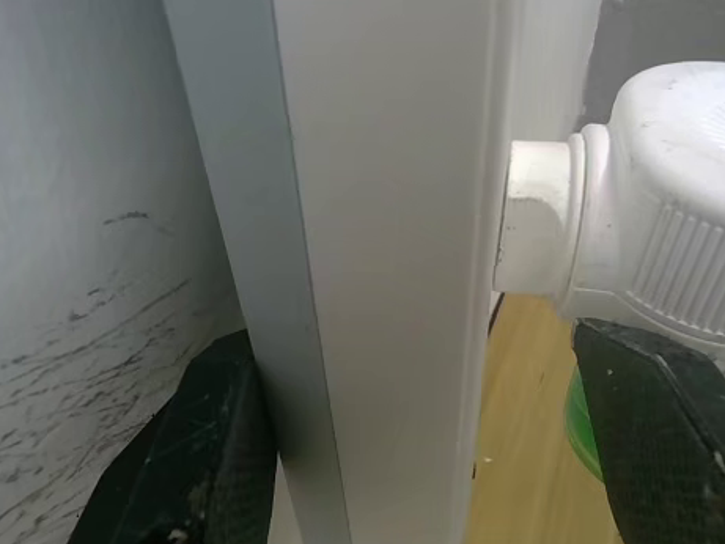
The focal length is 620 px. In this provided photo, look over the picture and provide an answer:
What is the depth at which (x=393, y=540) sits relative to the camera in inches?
3.95

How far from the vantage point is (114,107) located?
0.247 feet

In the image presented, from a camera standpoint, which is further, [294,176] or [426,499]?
[426,499]

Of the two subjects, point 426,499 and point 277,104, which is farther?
point 426,499

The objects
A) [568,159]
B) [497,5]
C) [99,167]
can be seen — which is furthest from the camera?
[568,159]

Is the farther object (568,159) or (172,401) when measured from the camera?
(568,159)

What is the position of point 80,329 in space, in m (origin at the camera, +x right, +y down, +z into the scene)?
(-0.037, 0.007, 0.081)

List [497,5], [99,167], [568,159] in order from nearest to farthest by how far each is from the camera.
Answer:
[497,5] < [99,167] < [568,159]

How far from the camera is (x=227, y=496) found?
0.065 meters

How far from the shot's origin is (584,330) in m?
0.088

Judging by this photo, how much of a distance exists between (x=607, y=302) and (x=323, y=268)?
0.044 meters

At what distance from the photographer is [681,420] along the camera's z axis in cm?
6.5

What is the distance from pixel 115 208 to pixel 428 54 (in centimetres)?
4.6

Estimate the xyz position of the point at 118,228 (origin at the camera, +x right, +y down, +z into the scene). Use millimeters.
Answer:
(-31, -6, 81)

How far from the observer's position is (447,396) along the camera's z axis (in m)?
0.077

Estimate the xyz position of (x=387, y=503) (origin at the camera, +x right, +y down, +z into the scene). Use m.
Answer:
(0.004, 0.035, 0.094)

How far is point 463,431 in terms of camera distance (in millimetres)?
82

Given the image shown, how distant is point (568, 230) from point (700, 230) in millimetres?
19

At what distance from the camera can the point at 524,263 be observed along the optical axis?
0.100 m

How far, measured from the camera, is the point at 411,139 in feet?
0.197

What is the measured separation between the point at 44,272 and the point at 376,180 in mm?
42
